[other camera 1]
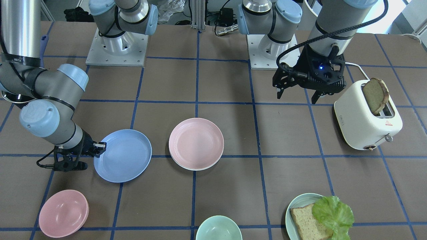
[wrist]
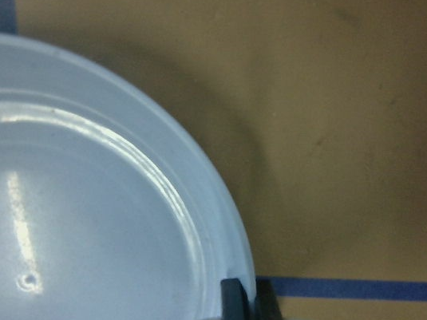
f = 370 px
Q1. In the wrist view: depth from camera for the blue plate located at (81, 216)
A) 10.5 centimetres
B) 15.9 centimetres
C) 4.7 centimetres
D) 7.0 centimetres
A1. B

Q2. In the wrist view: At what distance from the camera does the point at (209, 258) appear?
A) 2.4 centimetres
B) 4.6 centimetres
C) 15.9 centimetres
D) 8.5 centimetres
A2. C

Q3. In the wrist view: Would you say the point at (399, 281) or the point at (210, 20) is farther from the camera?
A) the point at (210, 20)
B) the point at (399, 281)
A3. B

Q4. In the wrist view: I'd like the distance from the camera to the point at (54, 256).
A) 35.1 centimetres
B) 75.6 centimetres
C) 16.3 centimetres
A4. C

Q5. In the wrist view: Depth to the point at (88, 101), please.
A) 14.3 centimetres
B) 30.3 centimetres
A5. A

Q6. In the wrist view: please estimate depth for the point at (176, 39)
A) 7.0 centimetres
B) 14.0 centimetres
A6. B

